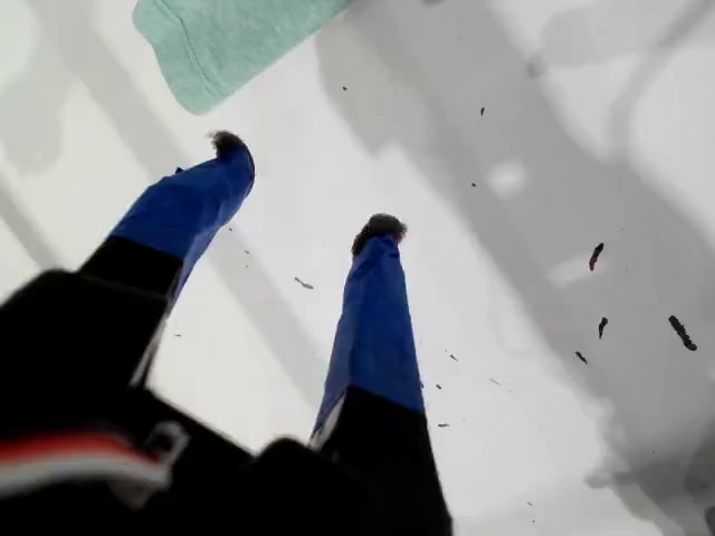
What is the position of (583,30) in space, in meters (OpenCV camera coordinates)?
(0.067, -0.069, 0.161)

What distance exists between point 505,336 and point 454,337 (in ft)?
0.077

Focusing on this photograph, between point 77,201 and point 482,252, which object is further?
point 77,201

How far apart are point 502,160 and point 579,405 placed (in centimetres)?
11.1

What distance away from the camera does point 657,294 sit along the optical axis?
190 millimetres

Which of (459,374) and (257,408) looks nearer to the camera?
(459,374)

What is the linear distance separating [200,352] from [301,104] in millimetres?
189

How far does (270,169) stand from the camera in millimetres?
244

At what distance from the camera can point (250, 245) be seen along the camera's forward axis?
0.275 meters

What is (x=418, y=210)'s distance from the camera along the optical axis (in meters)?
0.219

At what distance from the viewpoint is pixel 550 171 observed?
18.6cm

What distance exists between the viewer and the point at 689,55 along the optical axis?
0.153 meters

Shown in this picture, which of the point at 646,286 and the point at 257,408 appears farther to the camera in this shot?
the point at 257,408

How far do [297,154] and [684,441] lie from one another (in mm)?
192

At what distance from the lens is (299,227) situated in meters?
0.253

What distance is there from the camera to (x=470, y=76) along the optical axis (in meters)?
0.183

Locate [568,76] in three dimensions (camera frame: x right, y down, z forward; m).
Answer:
(0.065, -0.059, 0.169)

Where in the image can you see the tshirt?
(225, 38)
